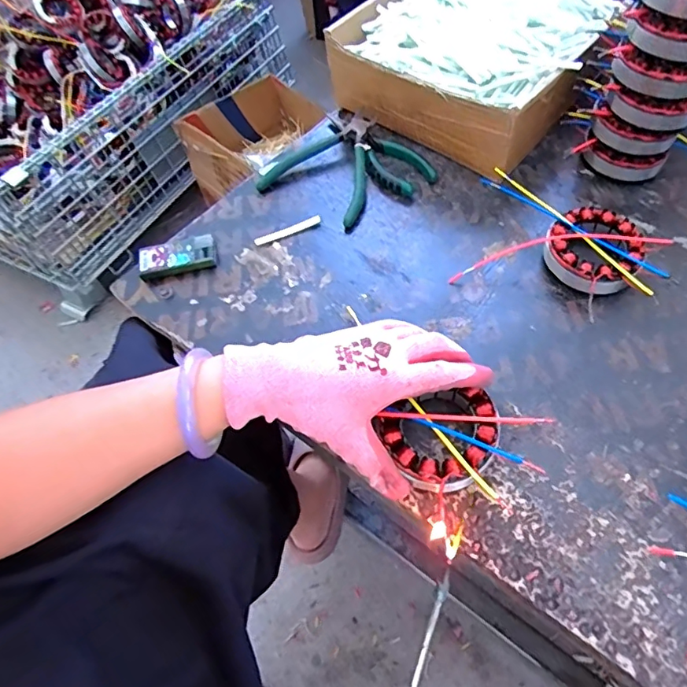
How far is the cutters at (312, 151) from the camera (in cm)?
55.0
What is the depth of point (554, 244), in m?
0.467
